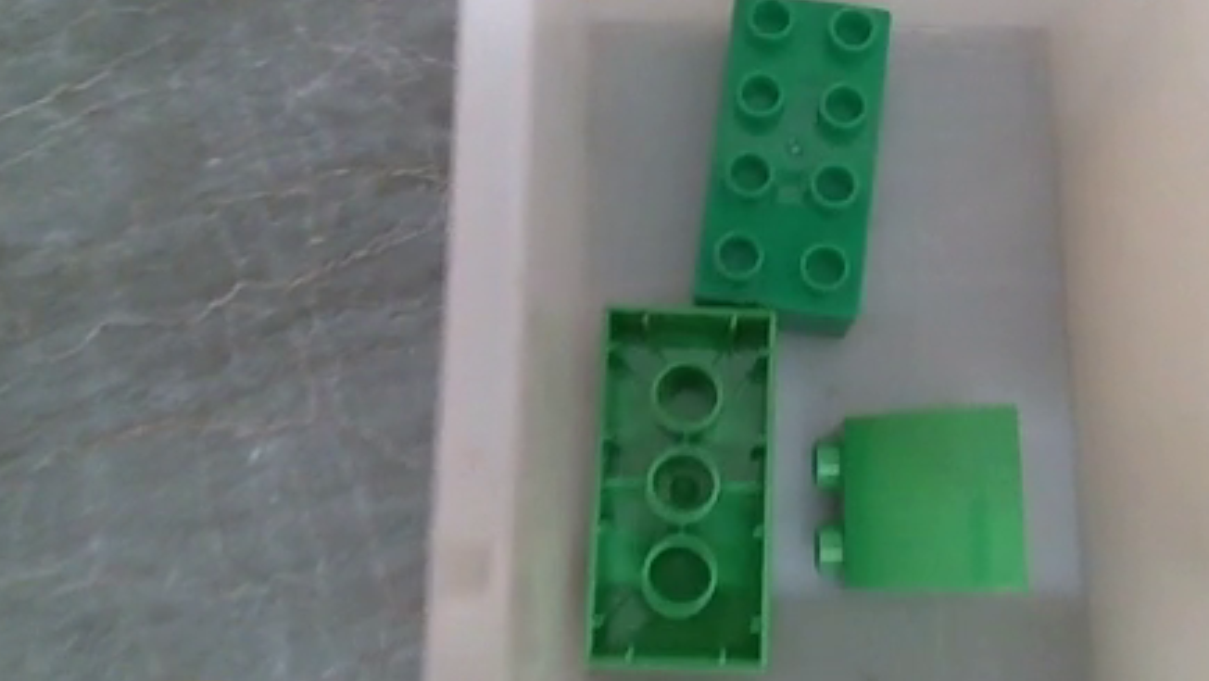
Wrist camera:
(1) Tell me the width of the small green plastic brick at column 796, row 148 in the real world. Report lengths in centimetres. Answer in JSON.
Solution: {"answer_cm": 3.1}
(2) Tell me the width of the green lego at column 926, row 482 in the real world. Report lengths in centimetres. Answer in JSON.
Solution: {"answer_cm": 3.2}
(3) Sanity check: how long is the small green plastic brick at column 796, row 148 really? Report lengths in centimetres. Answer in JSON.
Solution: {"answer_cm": 6.2}
